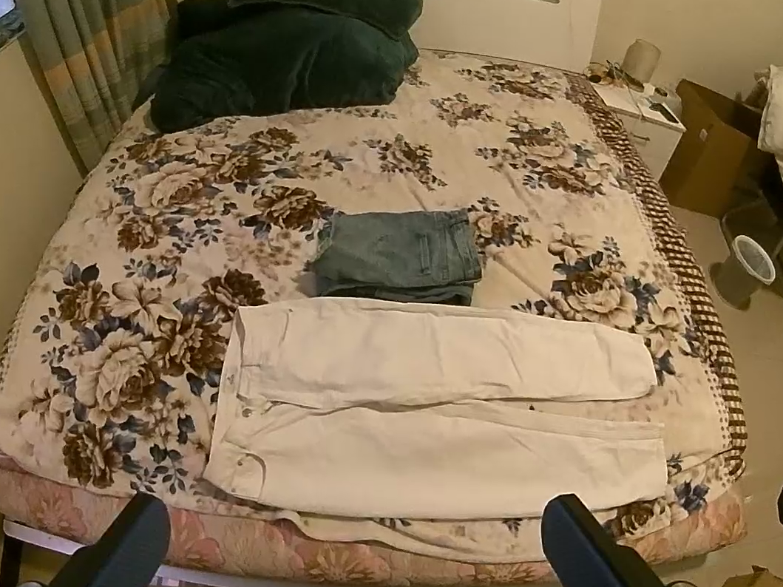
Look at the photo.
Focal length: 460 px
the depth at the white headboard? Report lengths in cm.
83.3 cm

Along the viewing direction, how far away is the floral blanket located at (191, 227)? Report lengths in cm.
61.8 cm

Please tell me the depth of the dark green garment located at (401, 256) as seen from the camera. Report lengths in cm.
54.2 cm

